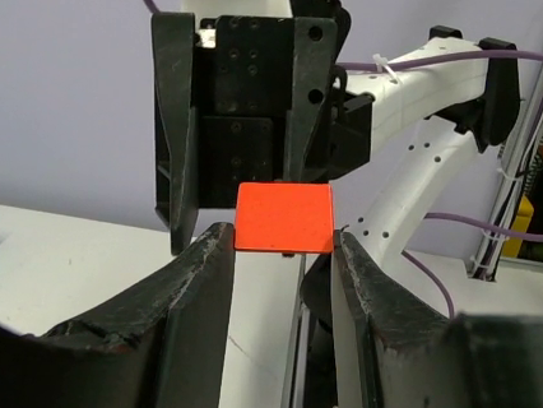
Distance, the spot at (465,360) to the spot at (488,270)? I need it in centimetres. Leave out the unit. 86.1
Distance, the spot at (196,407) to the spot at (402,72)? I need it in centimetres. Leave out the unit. 39.6
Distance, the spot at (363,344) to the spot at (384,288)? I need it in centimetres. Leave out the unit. 2.7
